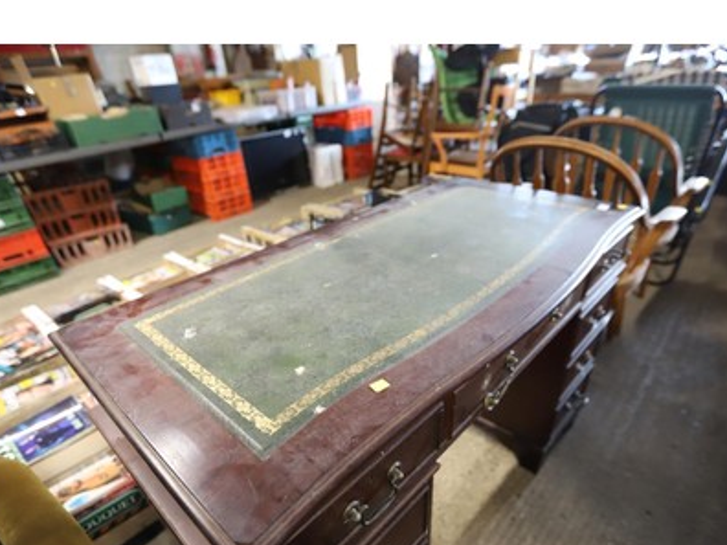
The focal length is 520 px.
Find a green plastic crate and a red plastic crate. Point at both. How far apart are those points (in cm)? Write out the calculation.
Green plastic crate: at (112, 127), depth ≈ 292.7 cm
Red plastic crate: at (68, 199), depth ≈ 302.2 cm
Gap in the image plane ≈ 48.7 cm
Depth gap = 302.2 − 292.7 = 9.5 cm
Distance = √(gap in the image plane² + depth gap²) = √(48.7² + 9.5²) = 49.6 cm
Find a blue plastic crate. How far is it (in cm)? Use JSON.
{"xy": [208, 144], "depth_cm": 341.6}
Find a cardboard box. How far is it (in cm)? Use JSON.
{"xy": [67, 96], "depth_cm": 291.9}
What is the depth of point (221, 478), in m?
0.940
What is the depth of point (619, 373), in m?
2.184
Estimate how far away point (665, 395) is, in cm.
207.5
